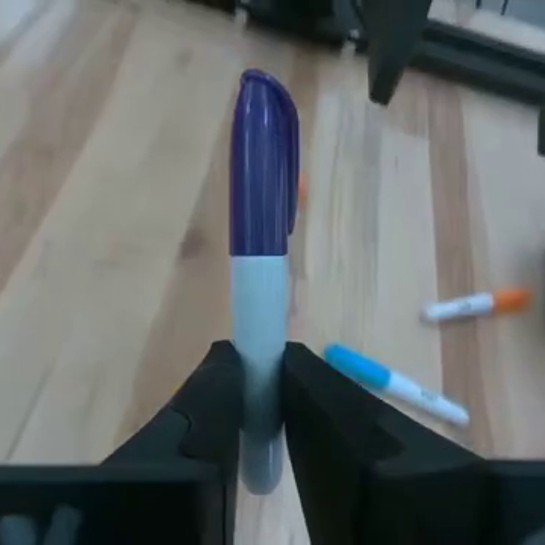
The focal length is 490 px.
> What's the grasp width for the purple marker located at 265,115 (inches)?
Around 0.4 inches.
> Length of the purple marker located at 265,115 (inches)?
Around 3.3 inches.
> please estimate depth for the purple marker located at 265,115
I need it in inches.
Around 3.7 inches.
